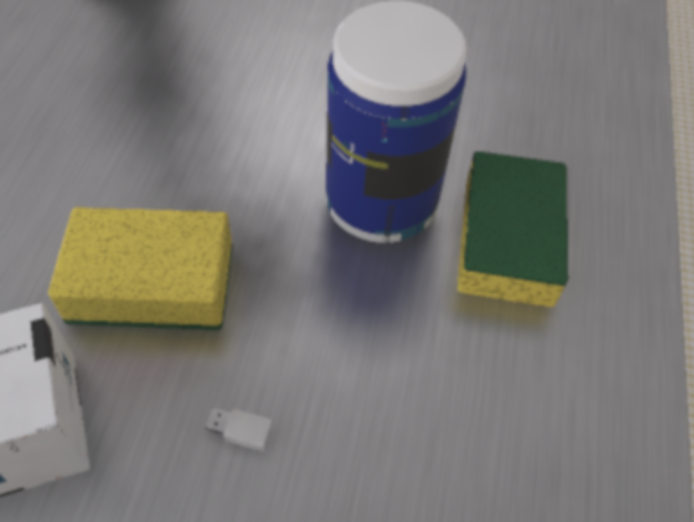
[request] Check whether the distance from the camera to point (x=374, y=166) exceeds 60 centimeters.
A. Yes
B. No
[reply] B
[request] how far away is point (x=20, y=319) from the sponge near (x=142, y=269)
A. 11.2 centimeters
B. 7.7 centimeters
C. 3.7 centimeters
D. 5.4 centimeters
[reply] B
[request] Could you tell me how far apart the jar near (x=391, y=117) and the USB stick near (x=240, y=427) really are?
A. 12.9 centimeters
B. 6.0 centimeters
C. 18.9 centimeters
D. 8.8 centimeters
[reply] C
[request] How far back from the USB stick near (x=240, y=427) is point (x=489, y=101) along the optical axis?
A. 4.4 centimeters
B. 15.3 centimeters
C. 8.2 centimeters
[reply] B
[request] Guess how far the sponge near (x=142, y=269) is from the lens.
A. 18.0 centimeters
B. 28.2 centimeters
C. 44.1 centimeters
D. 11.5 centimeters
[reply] C
